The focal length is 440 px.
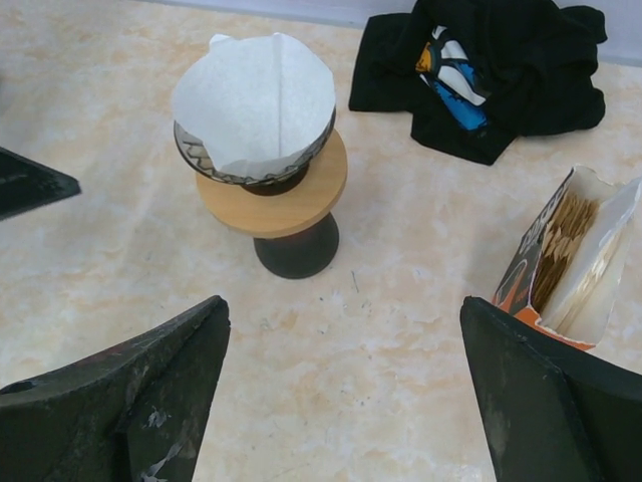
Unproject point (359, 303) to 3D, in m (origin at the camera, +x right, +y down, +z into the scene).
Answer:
(0.040, 0.064, 0.440)

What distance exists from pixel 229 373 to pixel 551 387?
38.2cm

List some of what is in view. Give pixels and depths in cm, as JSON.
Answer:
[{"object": "open filter box", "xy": [567, 256], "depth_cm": 32.0}]

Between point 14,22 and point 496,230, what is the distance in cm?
75.5

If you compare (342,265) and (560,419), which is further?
(342,265)

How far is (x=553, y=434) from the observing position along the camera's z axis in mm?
79

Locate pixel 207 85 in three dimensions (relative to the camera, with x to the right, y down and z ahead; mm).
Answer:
(-77, -106, 305)

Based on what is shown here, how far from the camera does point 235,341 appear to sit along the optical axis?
437mm

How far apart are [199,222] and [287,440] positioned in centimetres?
25.2

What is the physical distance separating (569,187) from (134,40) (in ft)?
2.007

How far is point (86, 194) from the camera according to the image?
535mm

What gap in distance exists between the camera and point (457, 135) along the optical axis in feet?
1.638

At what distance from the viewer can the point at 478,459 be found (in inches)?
14.46

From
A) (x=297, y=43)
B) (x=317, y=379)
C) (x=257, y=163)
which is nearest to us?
(x=257, y=163)

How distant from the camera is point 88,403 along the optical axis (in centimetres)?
7.3

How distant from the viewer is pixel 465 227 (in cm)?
46.2

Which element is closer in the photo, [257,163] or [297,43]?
[257,163]

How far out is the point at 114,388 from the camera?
0.081 m
